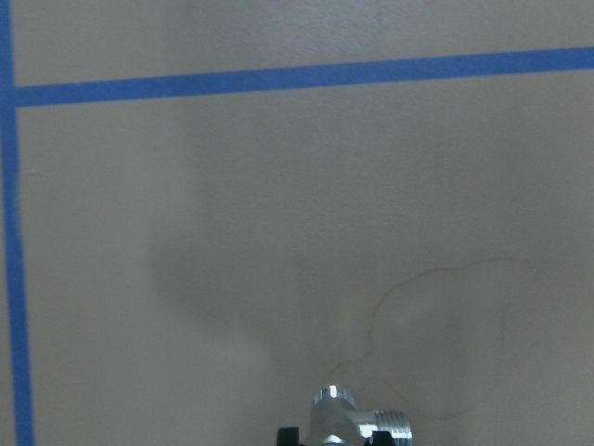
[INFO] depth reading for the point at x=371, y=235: 8 inches
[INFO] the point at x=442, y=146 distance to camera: 8 inches
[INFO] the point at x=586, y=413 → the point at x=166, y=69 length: 10 inches
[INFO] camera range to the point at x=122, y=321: 8 inches
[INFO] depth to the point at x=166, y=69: 8 inches
